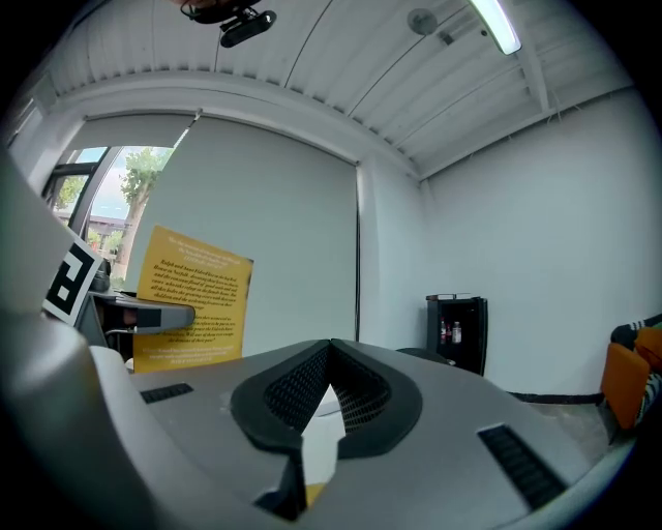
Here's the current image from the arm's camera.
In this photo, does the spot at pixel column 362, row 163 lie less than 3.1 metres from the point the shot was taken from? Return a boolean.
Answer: true
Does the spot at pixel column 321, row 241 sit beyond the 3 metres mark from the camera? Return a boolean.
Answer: false
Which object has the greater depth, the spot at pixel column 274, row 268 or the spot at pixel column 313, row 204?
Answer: The spot at pixel column 313, row 204 is deeper.
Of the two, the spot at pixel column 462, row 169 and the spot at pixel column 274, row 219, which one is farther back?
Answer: It's the spot at pixel column 462, row 169.
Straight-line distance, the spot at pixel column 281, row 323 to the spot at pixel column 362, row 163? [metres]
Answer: roughly 1.86 metres
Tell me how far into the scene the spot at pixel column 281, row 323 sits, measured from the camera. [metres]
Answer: About 1.01 metres.
